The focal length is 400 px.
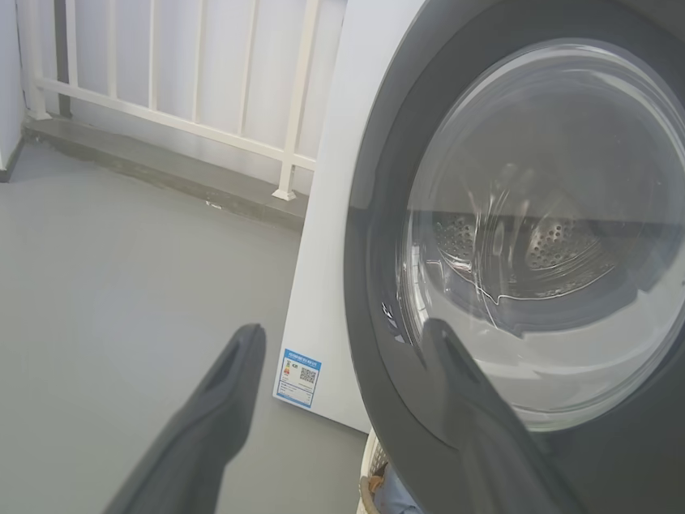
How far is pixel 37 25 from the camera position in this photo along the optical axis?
161.1 cm

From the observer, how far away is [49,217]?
116.2cm

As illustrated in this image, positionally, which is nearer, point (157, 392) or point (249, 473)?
point (249, 473)

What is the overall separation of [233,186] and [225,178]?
0.218ft

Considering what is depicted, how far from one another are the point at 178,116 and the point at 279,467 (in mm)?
1403

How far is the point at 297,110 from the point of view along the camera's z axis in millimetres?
1419

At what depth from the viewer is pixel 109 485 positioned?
52.0cm

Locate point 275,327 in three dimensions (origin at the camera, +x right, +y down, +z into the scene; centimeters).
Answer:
(-15.4, 16.6, 92.2)

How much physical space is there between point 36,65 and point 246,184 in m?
0.995

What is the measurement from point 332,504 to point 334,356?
0.218m

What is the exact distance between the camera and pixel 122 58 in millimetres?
1573

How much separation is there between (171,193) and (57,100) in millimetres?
764

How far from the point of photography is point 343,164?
0.523 meters

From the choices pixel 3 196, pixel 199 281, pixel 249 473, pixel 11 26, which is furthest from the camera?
pixel 11 26

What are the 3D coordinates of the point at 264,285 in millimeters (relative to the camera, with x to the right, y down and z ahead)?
(-208, 80, 1083)

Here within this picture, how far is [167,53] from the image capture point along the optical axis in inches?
59.08

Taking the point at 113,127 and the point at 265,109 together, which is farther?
the point at 113,127

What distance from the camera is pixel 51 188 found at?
134.5 centimetres

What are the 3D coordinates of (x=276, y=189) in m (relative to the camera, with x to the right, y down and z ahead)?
(-0.257, -0.263, 1.617)

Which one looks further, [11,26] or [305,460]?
[11,26]

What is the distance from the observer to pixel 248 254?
122.7 centimetres

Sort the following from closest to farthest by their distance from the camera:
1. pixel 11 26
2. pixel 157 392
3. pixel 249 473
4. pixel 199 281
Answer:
pixel 249 473 < pixel 157 392 < pixel 199 281 < pixel 11 26

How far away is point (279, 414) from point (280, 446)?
2.71 inches
